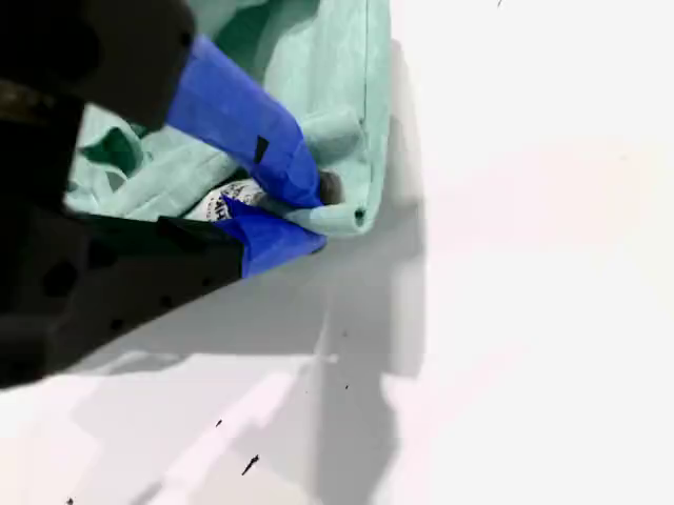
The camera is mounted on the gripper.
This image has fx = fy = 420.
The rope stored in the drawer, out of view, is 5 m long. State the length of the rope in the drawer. 5 m
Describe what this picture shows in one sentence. A dark gripper with blue-covered fingertips is pinching the edge of a pale green cloth over a white surface.
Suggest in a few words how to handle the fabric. Pinch it by an edge or corner.
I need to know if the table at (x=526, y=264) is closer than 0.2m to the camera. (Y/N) Y.
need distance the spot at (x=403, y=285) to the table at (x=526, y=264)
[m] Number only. 0.035
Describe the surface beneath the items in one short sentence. It is a plain white surface with a few small dark marks.
